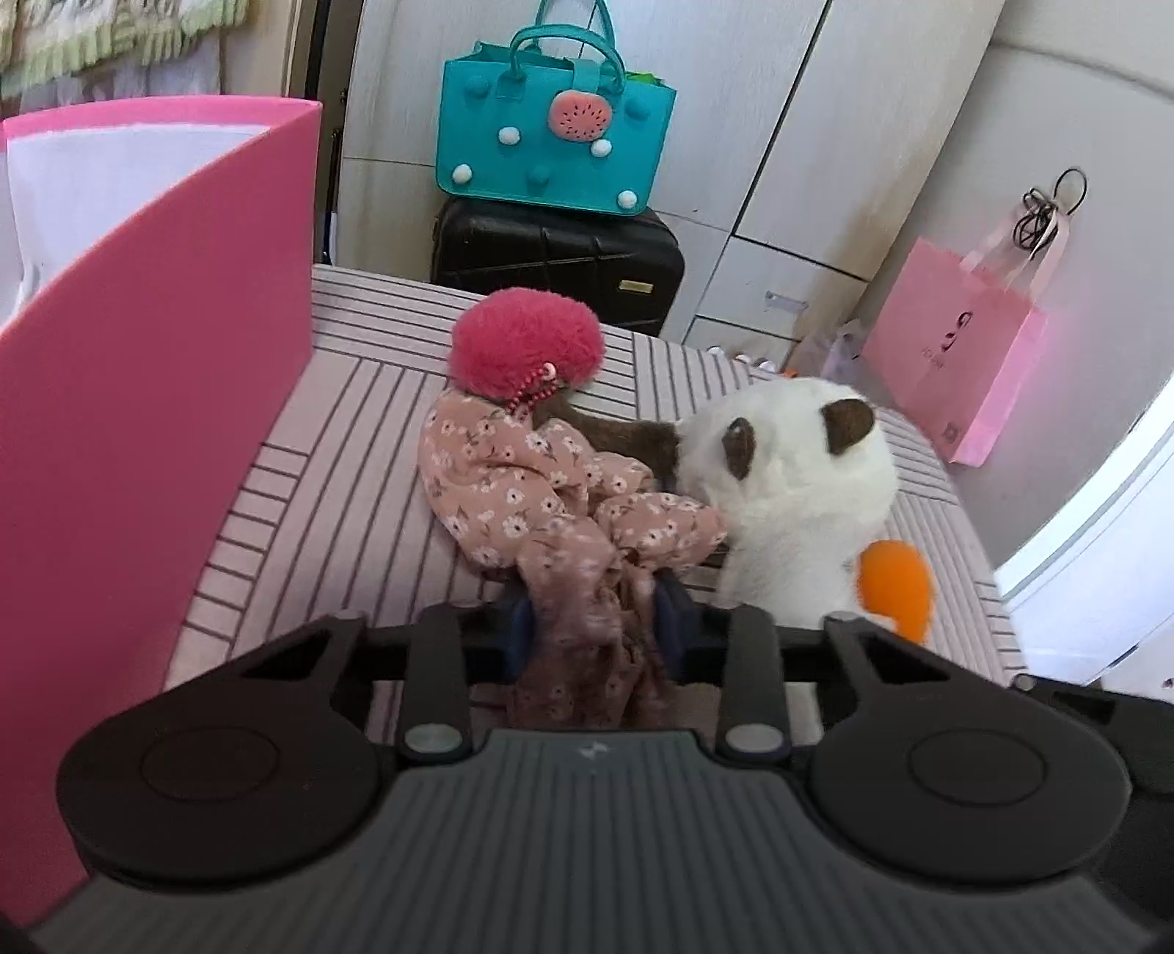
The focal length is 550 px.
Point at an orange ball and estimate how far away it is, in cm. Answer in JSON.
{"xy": [894, 581], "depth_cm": 17.9}
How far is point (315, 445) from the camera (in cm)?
18.7
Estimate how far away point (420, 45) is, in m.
0.636
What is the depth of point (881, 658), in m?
0.081
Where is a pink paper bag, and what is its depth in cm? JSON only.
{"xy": [955, 343], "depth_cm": 69.3}
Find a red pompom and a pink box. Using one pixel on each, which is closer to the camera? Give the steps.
Red pompom: pixel (503, 343), depth ≈ 20.8 cm
Pink box: pixel (161, 223), depth ≈ 8.1 cm
Depths: 8.1 < 20.8
Answer: pink box
